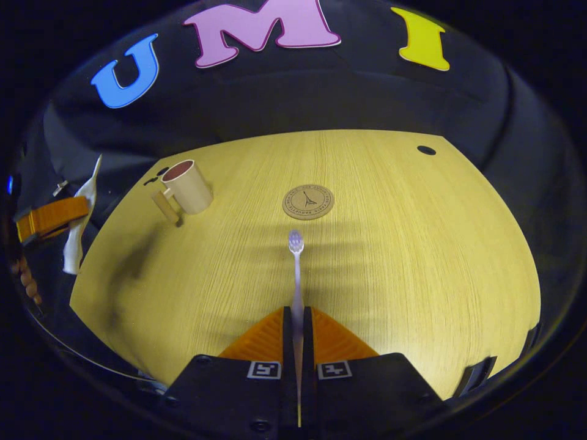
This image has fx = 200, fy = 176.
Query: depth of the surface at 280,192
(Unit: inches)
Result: From where the picture was taken, the surface at 280,192 is about 14.6 in away.
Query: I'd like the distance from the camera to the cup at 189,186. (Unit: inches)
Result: From the lens, the cup at 189,186 is about 12.7 in away.
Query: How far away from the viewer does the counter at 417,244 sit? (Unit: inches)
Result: In camera coordinates, the counter at 417,244 has a depth of 9.5 in.
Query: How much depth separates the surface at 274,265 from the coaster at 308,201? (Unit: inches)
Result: The camera's distance to the coaster at 308,201 is greater than its distance to the surface at 274,265 by 3.0 in.
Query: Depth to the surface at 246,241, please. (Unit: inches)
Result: The z-distance from the camera to the surface at 246,241 is 11.7 in.
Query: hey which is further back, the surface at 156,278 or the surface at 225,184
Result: Between the surface at 225,184 and the surface at 156,278, the one that lies farther from the camera is the surface at 225,184.
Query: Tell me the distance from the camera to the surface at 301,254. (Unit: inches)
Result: The surface at 301,254 appears at a camera distance of 10.5 in.
